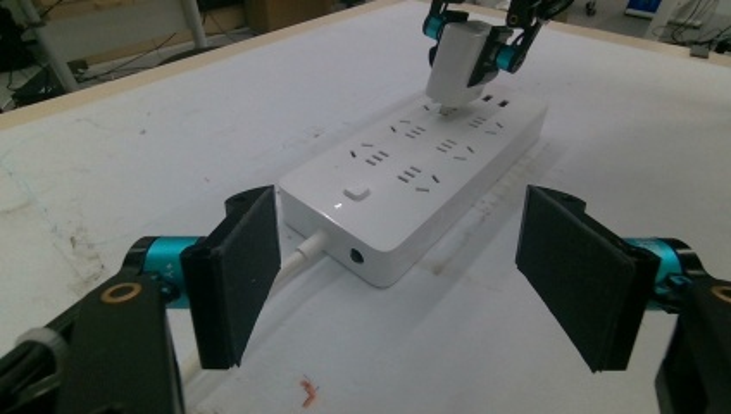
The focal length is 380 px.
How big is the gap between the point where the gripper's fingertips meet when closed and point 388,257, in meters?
0.074

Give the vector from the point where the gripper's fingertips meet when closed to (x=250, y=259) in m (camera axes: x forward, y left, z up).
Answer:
(-0.025, 0.037, -0.005)

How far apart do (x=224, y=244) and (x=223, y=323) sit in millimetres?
16

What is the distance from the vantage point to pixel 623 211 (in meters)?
0.249

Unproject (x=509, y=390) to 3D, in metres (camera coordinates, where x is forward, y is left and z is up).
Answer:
(0.162, -0.062, -0.080)

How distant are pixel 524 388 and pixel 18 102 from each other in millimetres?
2262

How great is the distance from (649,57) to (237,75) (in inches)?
19.58

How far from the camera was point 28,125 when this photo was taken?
0.329 m

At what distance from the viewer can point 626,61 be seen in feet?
1.486

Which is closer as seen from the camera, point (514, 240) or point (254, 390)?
point (254, 390)

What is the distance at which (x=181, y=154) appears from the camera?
295mm

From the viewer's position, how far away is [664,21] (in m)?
2.291

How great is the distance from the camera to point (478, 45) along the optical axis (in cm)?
23.9

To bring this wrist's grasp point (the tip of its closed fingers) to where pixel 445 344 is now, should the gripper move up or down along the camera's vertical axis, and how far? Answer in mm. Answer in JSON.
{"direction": "down", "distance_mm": 58}

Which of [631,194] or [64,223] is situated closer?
[64,223]

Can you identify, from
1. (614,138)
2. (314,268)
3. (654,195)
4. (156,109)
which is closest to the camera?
(314,268)

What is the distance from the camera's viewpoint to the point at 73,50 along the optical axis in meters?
1.445

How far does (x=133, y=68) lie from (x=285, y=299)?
2277 millimetres

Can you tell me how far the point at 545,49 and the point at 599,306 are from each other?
0.496 metres

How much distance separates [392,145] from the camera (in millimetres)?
251

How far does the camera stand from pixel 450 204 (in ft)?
0.711

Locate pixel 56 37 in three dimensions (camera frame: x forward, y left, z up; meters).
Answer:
(1.390, 1.159, 0.636)

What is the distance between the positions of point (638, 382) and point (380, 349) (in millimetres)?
116

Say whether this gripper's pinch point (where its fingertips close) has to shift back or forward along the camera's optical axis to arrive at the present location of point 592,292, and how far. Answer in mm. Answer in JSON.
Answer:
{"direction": "back", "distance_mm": 34}

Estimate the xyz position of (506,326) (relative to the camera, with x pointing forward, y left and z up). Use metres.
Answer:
(0.185, -0.069, -0.059)

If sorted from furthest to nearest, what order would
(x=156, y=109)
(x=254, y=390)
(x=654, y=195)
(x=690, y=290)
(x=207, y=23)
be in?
1. (x=207, y=23)
2. (x=156, y=109)
3. (x=654, y=195)
4. (x=254, y=390)
5. (x=690, y=290)

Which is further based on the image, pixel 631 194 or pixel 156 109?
pixel 156 109
